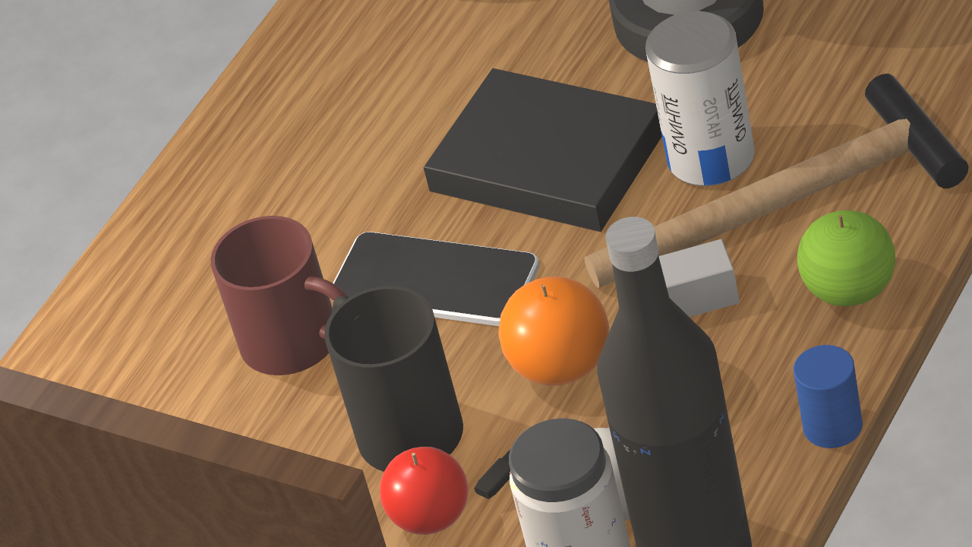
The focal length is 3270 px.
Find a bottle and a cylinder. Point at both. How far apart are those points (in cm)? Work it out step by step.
Bottle: at (667, 408), depth: about 203.3 cm
Cylinder: at (828, 396), depth: about 219.2 cm
Gap across the image: about 11.7 cm
Depth gap = 219.2 - 203.3 = 15.9 cm
Total distance = sqrt(gap across the image^2 + depth gap^2) = sqrt(11.7^2 + 15.9^2) = 19.7 cm
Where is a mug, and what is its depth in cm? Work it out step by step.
Location: (274, 294)
Edge pixels: (258, 217), (308, 367)
Size in the image = sqrt((308 - 258)^2 + (367 - 217)^2) = 158 px
Real size: about 11.5 cm
Distance from the camera = focal length * real size / size in the image = 3270 * 11.5 / 158 = 238.0 cm
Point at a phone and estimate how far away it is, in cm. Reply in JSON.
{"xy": [439, 273], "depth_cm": 240.5}
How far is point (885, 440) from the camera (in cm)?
338.3
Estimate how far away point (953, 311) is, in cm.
349.2
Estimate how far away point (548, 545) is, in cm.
210.6
